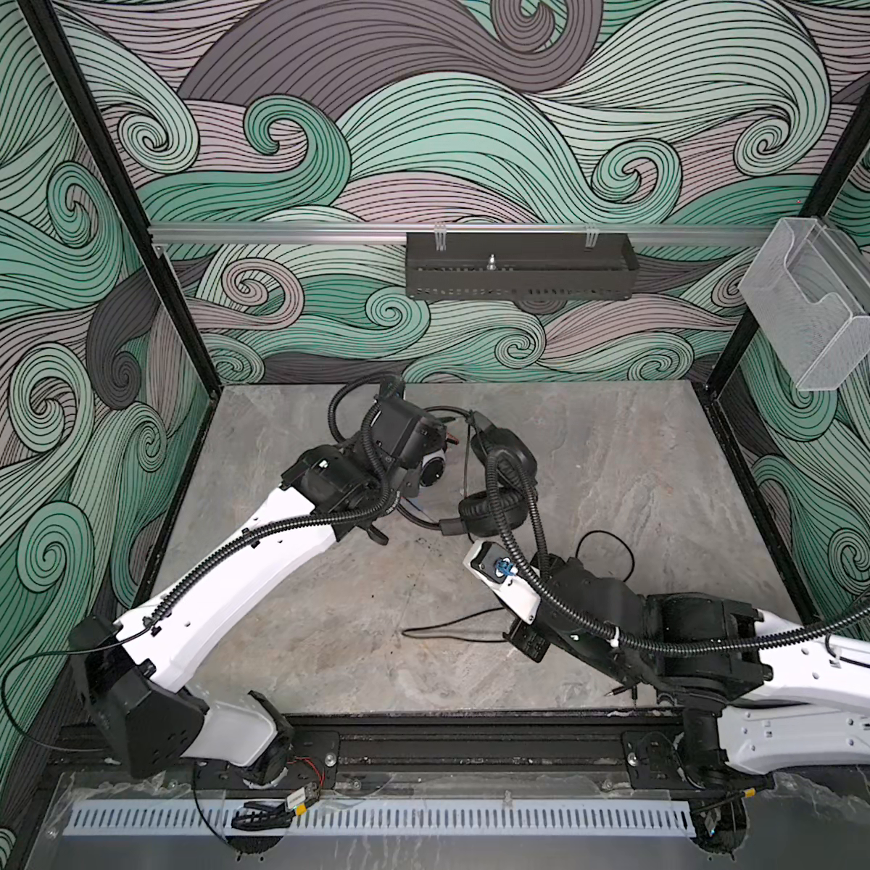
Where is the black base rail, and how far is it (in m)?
(482, 742), 0.769 m
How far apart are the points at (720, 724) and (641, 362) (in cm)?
82.1
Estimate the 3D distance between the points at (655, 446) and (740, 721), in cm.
61.6
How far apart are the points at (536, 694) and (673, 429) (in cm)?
66.4
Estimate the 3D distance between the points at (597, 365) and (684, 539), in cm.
45.5
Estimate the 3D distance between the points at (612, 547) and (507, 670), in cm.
30.2
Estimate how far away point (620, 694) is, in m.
0.81
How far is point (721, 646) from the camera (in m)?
0.43
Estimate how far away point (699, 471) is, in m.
1.10
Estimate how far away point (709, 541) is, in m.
0.99
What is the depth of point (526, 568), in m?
0.41
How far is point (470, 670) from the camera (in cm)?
83.6
